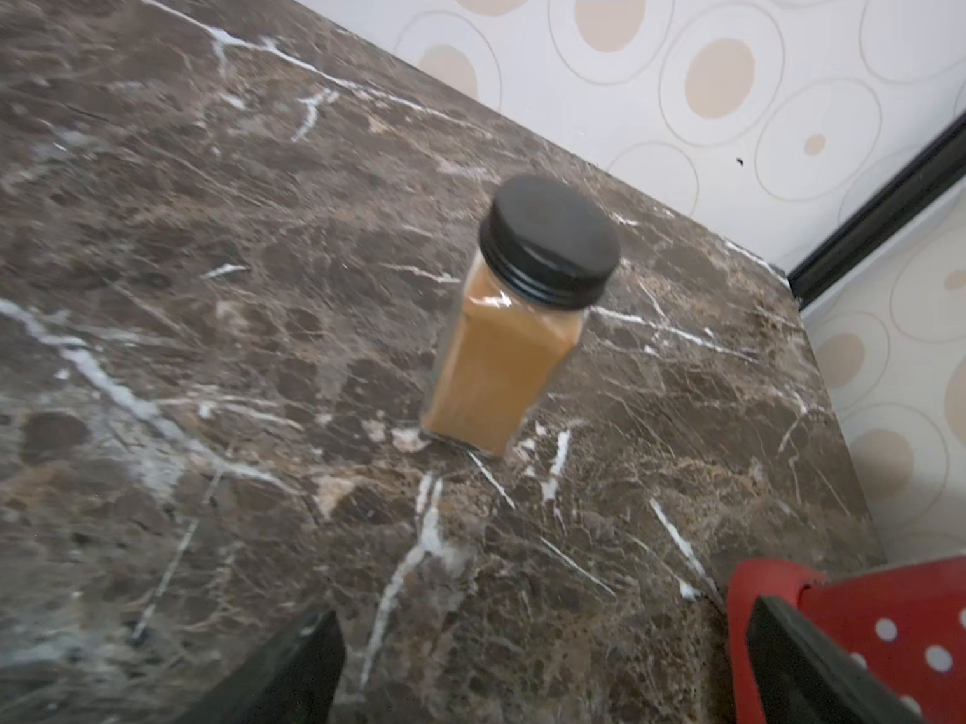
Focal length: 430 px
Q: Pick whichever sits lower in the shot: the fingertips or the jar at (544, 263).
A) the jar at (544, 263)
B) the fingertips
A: B) the fingertips
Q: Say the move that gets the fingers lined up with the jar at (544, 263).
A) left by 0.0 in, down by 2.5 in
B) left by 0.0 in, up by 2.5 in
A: B) left by 0.0 in, up by 2.5 in
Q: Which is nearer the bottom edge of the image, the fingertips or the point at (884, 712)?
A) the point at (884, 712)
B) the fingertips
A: A) the point at (884, 712)
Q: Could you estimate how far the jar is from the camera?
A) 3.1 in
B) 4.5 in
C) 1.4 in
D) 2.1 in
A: B) 4.5 in
